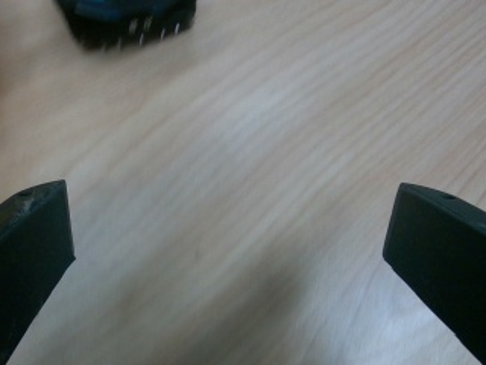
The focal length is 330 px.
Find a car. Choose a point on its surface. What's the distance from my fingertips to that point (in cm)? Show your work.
Where the fingertips would meet: at (225, 204), depth ≈ 11.4 cm
Car: at (126, 20), depth ≈ 16.1 cm
Forward = object depth − fingertip depth = 16.1 − 11.4 = 4.7 cm
Right of the fingertips ≈ -4.4 cm
Down from the fingertips ≈ -8.7 cm
Straight-line distance = √(forward² + right² + down²) = √(4.7² + (-4.4)² + (-8.7)²) = 10.8 cm
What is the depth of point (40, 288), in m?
0.075
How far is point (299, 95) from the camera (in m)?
0.160
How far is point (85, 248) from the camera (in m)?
0.128
